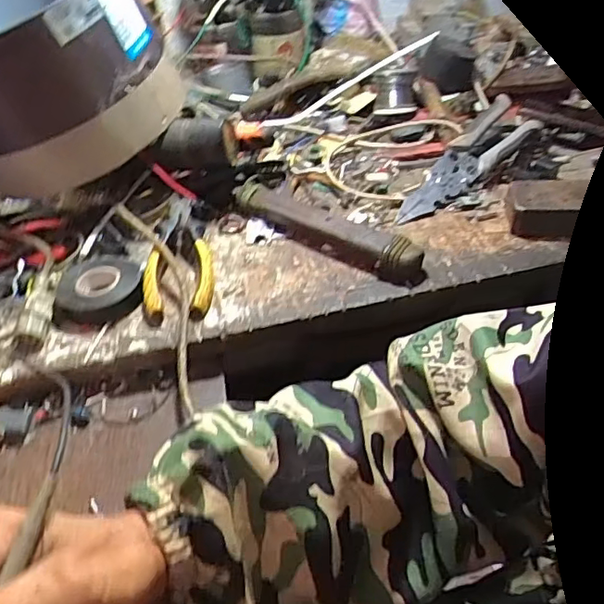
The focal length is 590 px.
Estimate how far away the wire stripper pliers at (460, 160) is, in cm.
61.2
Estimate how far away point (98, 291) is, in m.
0.510
